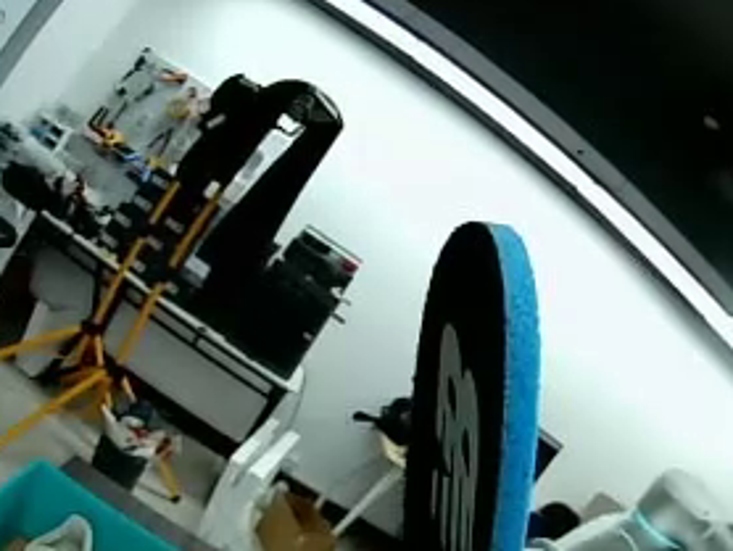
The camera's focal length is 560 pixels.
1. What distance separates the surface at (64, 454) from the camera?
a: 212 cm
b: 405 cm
a: 212 cm
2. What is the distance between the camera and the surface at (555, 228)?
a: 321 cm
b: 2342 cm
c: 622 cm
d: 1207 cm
a: 321 cm
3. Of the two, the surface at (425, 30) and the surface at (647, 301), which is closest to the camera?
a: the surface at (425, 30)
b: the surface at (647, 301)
a: the surface at (425, 30)
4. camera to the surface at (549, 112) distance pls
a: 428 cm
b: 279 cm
b: 279 cm
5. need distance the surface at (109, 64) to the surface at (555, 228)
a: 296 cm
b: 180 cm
a: 296 cm
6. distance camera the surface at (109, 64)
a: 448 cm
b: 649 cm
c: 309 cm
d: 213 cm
c: 309 cm
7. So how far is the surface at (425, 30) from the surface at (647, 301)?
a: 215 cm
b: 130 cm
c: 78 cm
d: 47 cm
a: 215 cm
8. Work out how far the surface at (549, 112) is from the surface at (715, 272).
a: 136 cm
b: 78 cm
a: 136 cm
